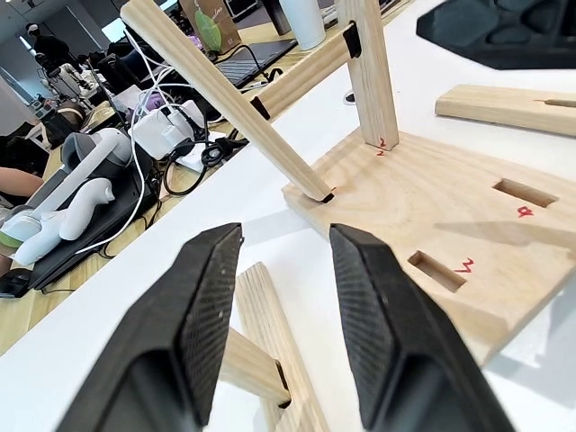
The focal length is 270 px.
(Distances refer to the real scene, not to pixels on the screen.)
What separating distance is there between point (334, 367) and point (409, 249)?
102 mm

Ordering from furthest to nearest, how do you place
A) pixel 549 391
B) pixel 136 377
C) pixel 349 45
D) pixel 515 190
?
pixel 349 45 > pixel 515 190 > pixel 549 391 > pixel 136 377

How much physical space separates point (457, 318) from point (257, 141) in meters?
0.190

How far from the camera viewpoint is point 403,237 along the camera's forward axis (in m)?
0.212

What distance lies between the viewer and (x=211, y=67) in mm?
198

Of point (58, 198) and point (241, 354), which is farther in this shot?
point (58, 198)

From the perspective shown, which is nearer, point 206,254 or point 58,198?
point 206,254

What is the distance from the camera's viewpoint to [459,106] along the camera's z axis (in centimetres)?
29.4

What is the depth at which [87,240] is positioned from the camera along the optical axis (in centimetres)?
48.5

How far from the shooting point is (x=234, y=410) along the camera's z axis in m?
0.207

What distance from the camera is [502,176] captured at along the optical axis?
0.684 feet

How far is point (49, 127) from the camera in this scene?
1.017 meters

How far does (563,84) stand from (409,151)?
0.571ft

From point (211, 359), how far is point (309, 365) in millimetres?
154

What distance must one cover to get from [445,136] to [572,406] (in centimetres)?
24.8

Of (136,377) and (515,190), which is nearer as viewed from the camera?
(136,377)

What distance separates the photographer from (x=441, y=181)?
0.231 metres

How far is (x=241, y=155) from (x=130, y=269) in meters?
0.251

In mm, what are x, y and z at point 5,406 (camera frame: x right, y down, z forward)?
(-344, 225, 322)

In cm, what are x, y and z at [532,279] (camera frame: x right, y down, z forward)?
(14.3, 3.3, 15.8)

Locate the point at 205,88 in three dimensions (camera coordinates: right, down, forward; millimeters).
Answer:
(-59, -99, 201)

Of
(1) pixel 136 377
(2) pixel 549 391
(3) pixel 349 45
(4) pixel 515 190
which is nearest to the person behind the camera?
(1) pixel 136 377

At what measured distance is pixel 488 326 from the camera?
153 mm
